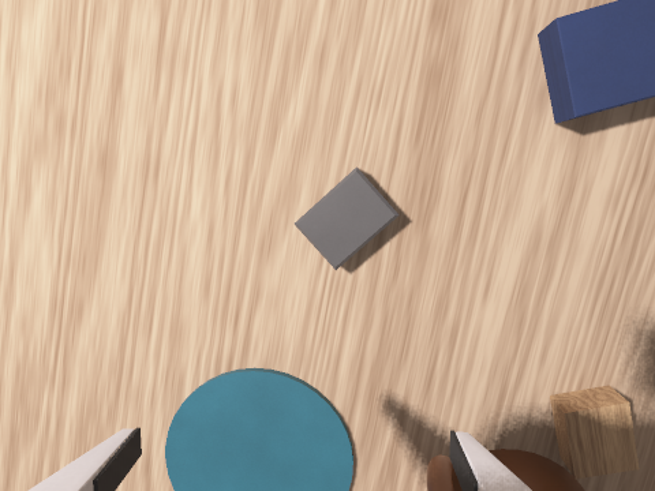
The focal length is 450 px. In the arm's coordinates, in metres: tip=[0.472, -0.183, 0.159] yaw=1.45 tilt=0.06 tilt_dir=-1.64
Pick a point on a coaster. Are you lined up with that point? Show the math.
Coaster: pixel (258, 437)
Going straight down, the gripper lands at: (335, 302)
Gap right in the picture ≈ -0.039 m
Gap up in the picture ≈ -0.071 m
Picture right, in the arm's axes = (cos(yaw), sin(yaw)) = (cos(1.45), sin(1.45)) = (0.121, 0.993)
Picture up, in the arm's axes = (-sin(yaw), cos(yaw)) = (-0.993, 0.121)
Move = gap right × picture right + gap up × picture up = -0.039 × (0.121, 0.993) + (-0.071) × (-0.993, 0.121) = (0.066, -0.047) m
Goal = tip + move = (0.472, -0.183) + (0.066, -0.047) = (0.538, -0.230) m
Length of the move = √(0.066² + (-0.047)²) = 0.081 m
Lined up (within 0.02 m)? 0.081 ≥ 0.02, so no
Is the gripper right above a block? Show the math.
Block: pixel (345, 218)
Going straight down, the gripper lands at: (335, 302)
Gap right in the picture ≈ 0.006 m
Gap up in the picture ≈ 0.043 m
Picture right, in the arm's axes = (cos(yaw), sin(yaw)) = (cos(1.45), sin(1.45)) = (0.121, 0.993)
Picture up, in the arm's axes = (-sin(yaw), cos(yaw)) = (-0.993, 0.121)
Move = gap right × picture right + gap up × picture up = 0.006 × (0.121, 0.993) + 0.043 × (-0.993, 0.121) = (-0.042, 0.011) m
Goal = tip + move = (0.472, -0.183) + (-0.042, 0.011) = (0.430, -0.172) m
Length of the move = √((-0.042)² + 0.011²) = 0.043 m
Lined up (within 0.02 m)? 0.043 ≥ 0.02, so no
